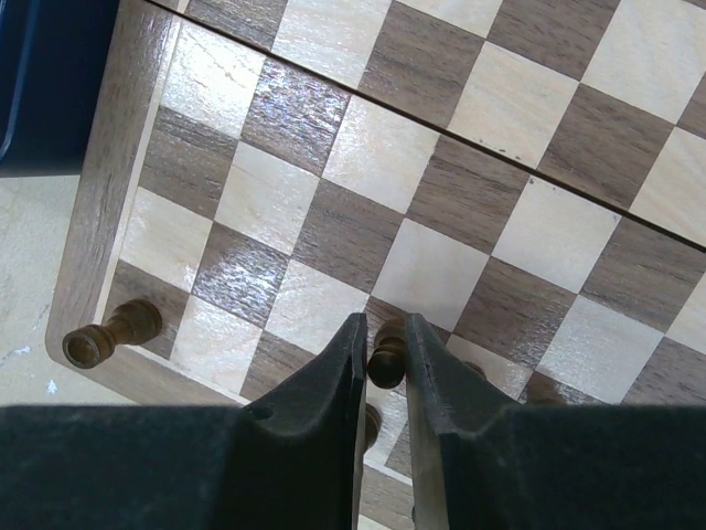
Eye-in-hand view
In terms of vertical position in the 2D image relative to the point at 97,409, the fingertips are further up.
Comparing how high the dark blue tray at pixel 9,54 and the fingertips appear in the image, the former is higher.
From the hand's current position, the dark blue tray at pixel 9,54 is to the left.
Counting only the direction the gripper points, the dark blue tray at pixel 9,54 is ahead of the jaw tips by 50 millimetres.
